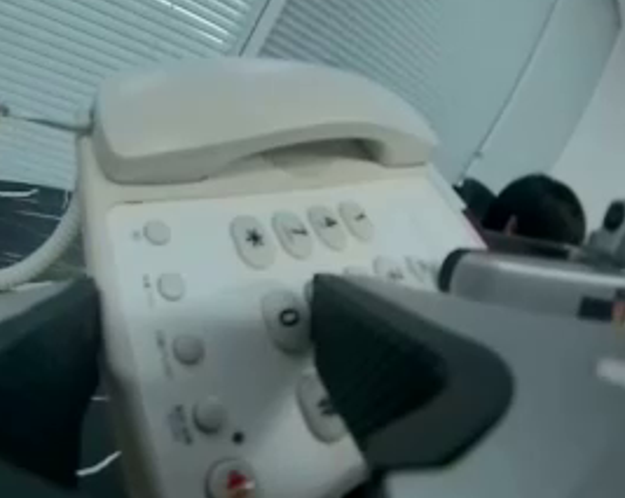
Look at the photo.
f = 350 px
Of the spot at pixel column 129, row 270 and the spot at pixel column 47, row 185, the one with the larger depth is the spot at pixel column 47, row 185.
A straight line from the spot at pixel column 15, row 73 to the spot at pixel column 237, row 265 would be 677 millimeters long.
From the spot at pixel column 129, row 270 to the spot at pixel column 363, row 356 it is 62 millimeters.
A string stretched from the spot at pixel column 499, row 29 to the spot at pixel column 284, row 356 would measure 1507 millimeters.
From the lens, the spot at pixel column 237, row 265 is about 105 millimeters away.
Measured from the camera, the farther of the spot at pixel column 499, row 29 and the spot at pixel column 15, row 73 is the spot at pixel column 499, row 29.
The camera's distance to the spot at pixel column 284, row 356 comes out to 109 millimeters.
